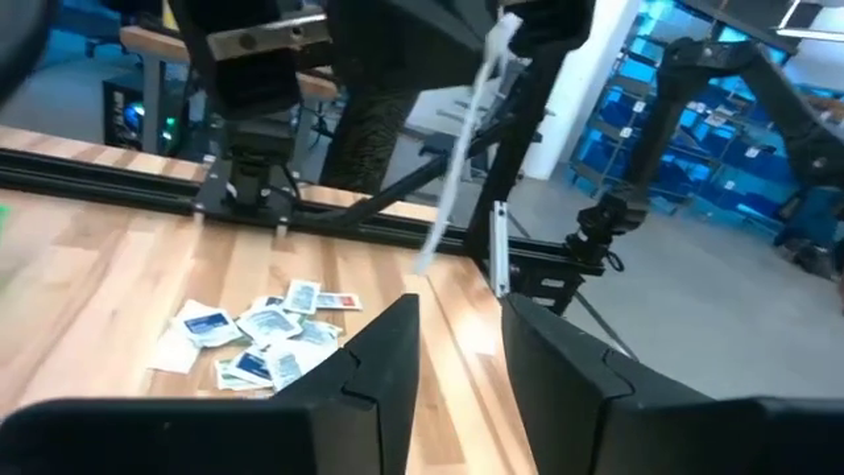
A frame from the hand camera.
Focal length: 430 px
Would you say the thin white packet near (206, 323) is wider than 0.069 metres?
no
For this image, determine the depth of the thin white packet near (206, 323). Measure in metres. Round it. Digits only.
0.41
